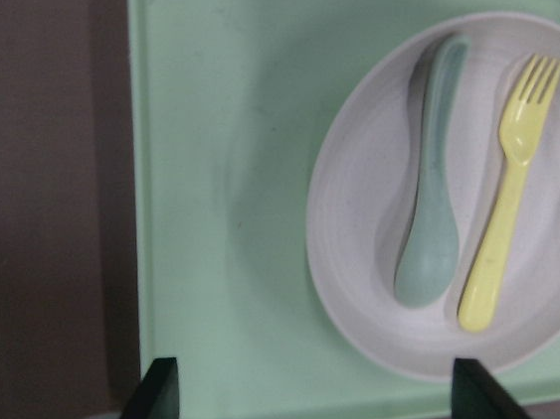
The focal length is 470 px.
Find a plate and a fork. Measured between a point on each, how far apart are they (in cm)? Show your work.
Plate: at (362, 187), depth ≈ 24.0 cm
Fork: at (528, 102), depth ≈ 25.0 cm
Gap in the image plane ≈ 10.3 cm
Depth gap = 25.0 − 24.0 = 1.0 cm
Distance = √(gap in the image plane² + depth gap²) = √(10.3² + 1.0²) = 10.3 cm
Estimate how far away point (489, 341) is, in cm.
28.8
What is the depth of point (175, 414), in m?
0.132
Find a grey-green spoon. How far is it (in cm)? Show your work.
Location: (427, 265)
Opposite edges: (420, 306), (463, 36)
Size in pixels = √((463 − 420)² + (306 − 36)²) = 273 px
True size ≈ 14.6 cm
Depth = focal length × true size / size in pixels = 470 × 14.6 / 273 = 25.1 cm
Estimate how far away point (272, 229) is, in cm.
23.3
